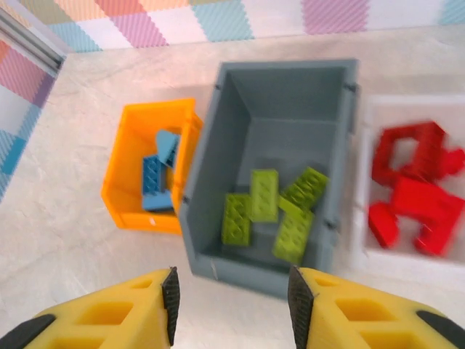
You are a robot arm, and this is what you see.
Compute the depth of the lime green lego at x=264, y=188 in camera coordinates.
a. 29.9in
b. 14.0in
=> b. 14.0in
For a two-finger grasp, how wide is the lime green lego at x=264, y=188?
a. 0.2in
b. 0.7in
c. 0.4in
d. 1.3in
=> d. 1.3in
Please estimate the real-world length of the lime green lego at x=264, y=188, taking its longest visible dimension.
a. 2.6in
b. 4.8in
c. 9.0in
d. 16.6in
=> a. 2.6in
